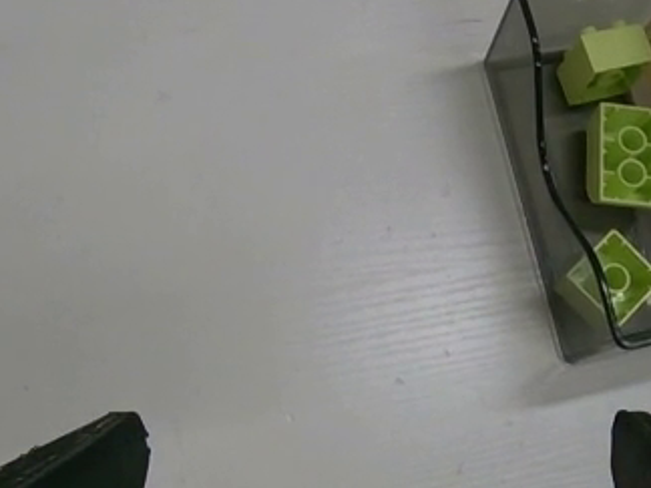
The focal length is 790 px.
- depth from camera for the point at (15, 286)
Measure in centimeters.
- Roughly 33.6 centimeters.
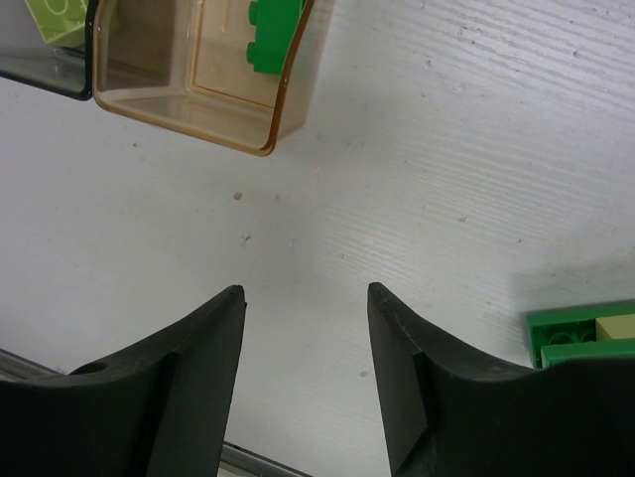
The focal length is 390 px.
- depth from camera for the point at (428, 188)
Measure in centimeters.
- Roughly 21.1 centimeters.
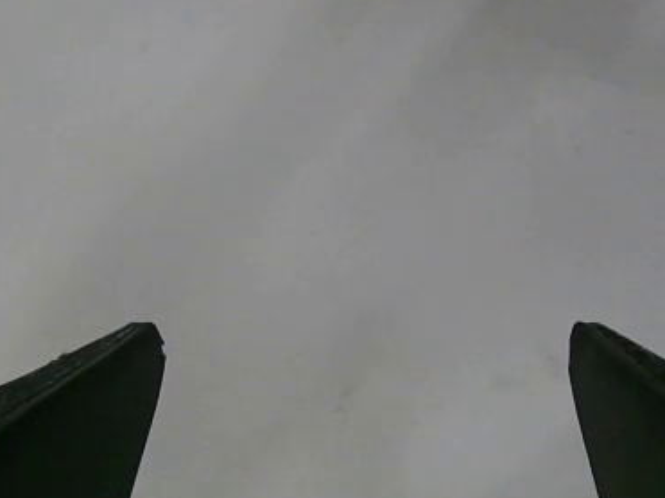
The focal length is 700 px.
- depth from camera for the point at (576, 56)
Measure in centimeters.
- Roughly 26.7 centimeters.
